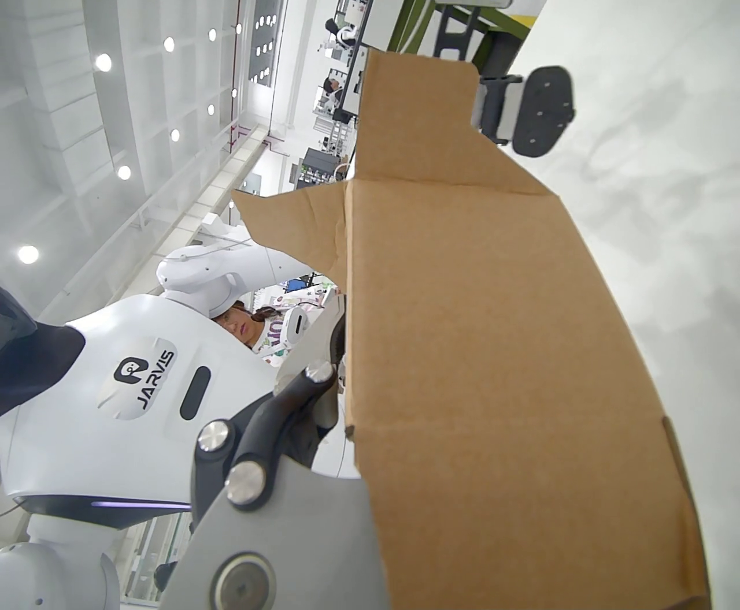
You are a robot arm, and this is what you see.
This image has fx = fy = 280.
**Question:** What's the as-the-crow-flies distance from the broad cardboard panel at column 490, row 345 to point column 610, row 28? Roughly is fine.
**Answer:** 0.5 m

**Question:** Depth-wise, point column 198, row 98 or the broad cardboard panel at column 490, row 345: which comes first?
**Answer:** the broad cardboard panel at column 490, row 345

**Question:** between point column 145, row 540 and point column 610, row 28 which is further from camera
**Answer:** point column 145, row 540

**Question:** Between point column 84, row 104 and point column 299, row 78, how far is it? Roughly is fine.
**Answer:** 4.1 m

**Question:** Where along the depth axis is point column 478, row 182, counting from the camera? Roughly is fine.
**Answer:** 0.1 m

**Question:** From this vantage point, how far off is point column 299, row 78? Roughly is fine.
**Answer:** 5.9 m

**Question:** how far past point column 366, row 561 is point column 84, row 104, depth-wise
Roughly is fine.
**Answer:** 3.4 m

